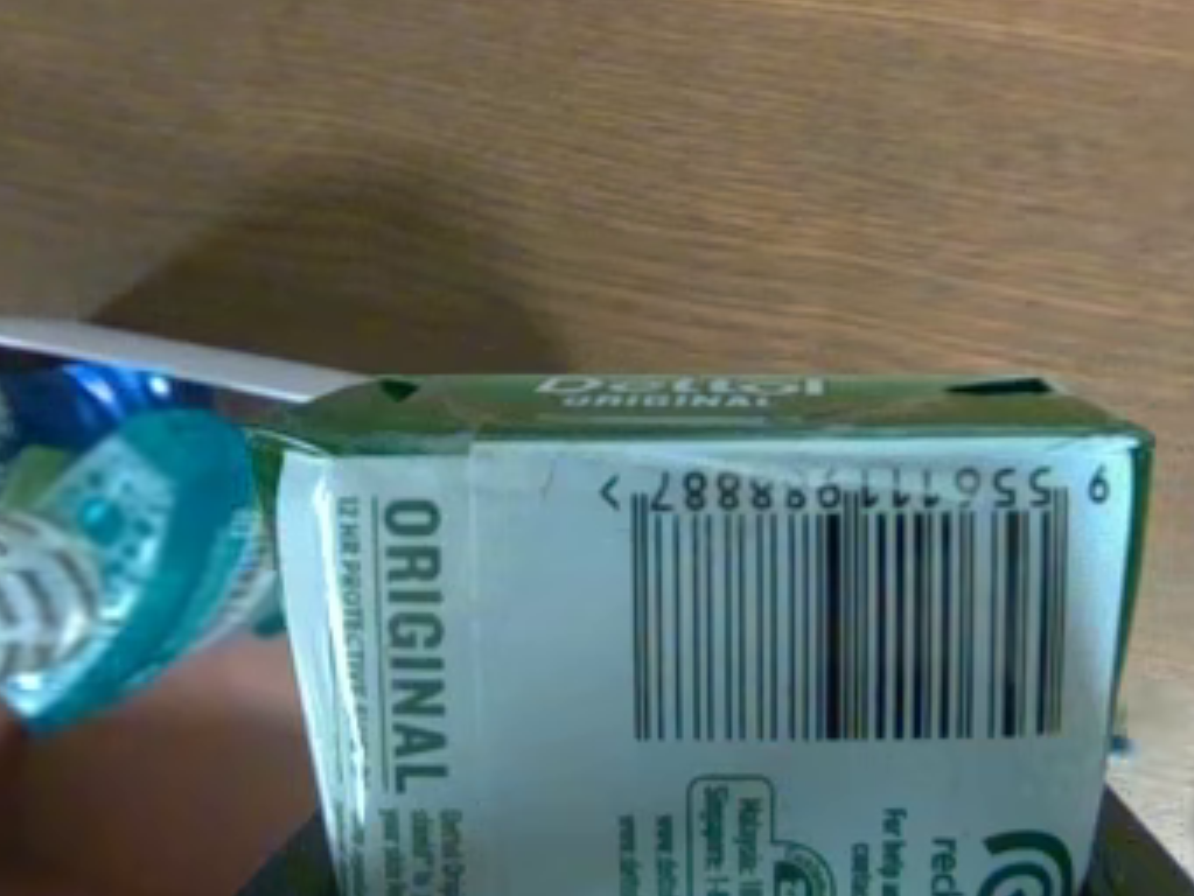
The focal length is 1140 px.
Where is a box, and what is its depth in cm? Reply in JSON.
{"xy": [716, 610], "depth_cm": 6.5}
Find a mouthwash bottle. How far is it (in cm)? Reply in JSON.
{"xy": [36, 603], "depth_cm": 20.8}
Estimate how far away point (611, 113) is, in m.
0.352
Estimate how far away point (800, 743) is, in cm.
6.6
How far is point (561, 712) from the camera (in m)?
0.066
